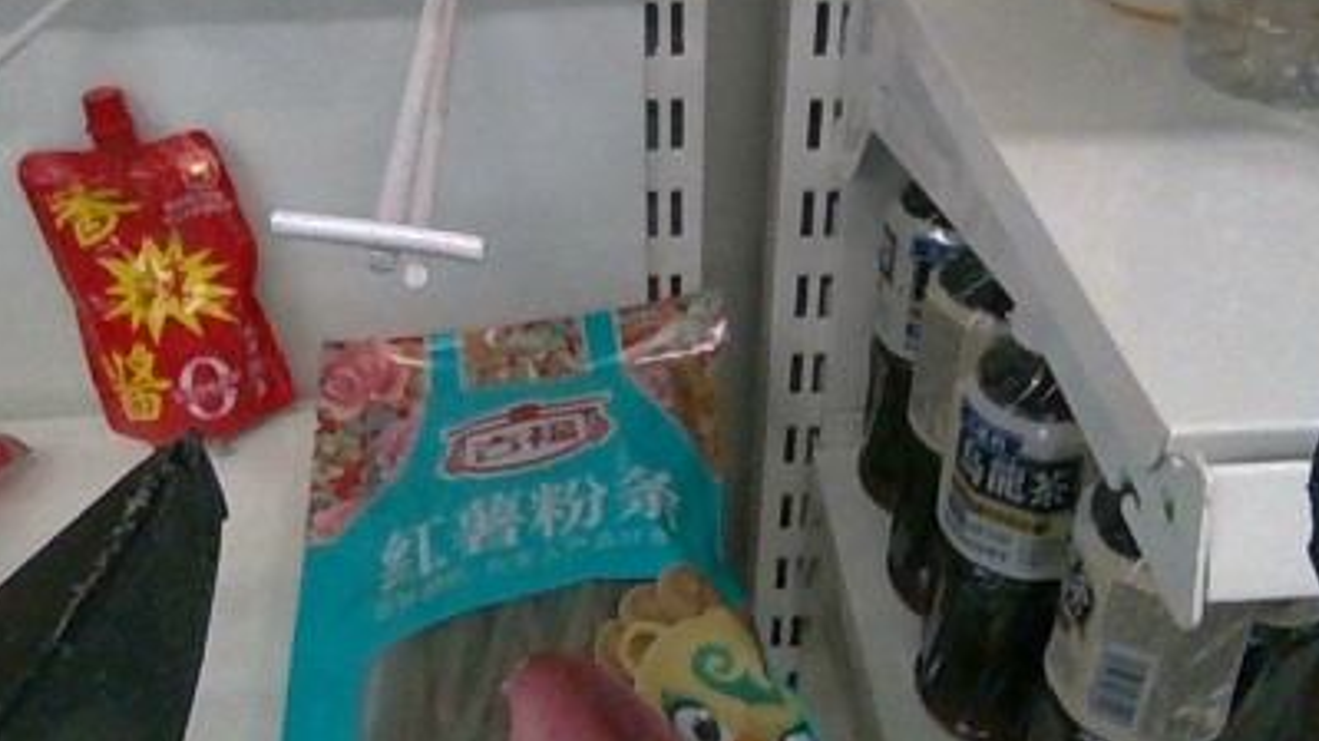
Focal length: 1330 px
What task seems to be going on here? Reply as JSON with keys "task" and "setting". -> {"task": "handling or placing packaged food", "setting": "store-style shelving"}
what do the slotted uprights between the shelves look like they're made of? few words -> White-painted metal
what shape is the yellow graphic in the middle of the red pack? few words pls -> A spiky starburst
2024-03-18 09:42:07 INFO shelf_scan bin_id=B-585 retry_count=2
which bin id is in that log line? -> The bin id in the log line is B-585.
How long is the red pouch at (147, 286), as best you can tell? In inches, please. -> 6.9 inches
